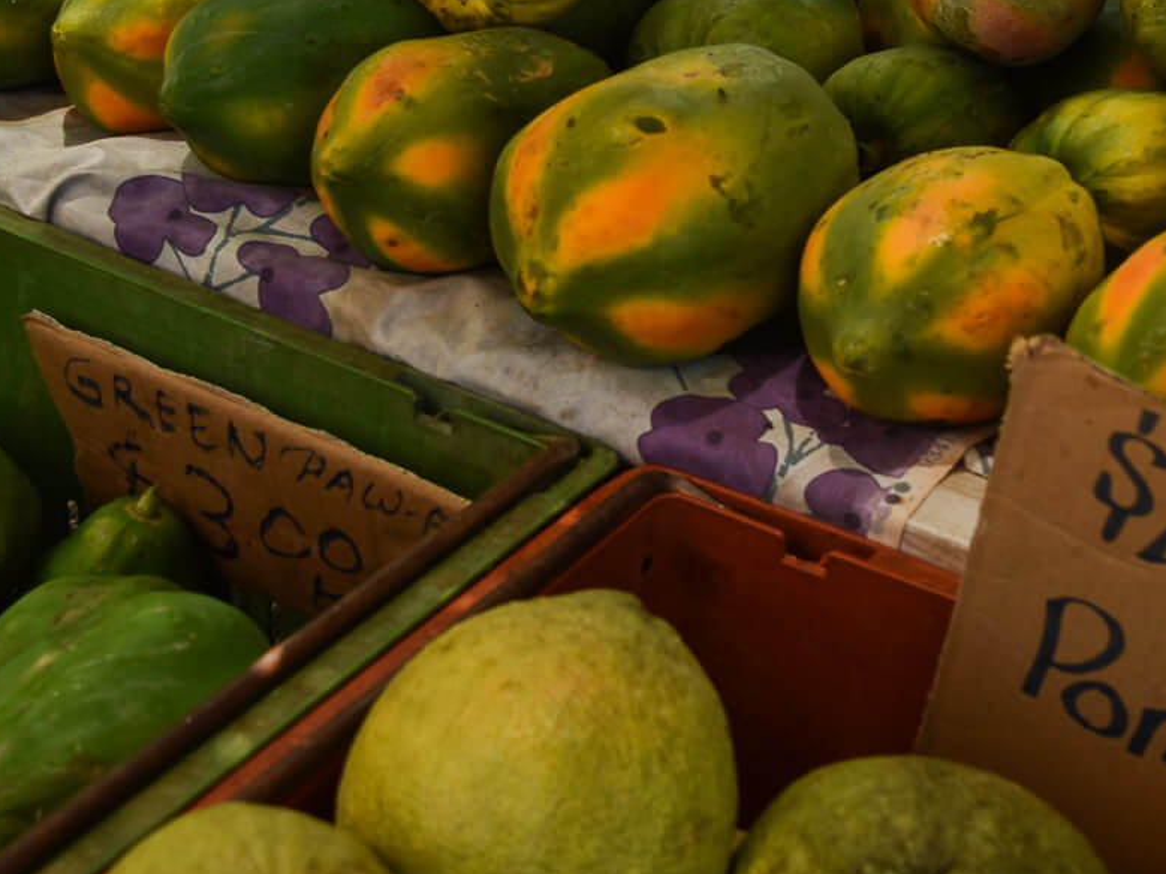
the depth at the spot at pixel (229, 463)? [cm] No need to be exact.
106

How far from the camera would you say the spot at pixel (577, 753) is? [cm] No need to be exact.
66

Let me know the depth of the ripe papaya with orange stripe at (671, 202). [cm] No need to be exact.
94

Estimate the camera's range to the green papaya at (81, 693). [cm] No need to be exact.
83

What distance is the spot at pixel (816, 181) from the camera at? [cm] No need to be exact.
98

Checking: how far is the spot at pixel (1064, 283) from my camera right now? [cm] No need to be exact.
92

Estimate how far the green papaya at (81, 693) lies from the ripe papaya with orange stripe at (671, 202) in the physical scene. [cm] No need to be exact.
35

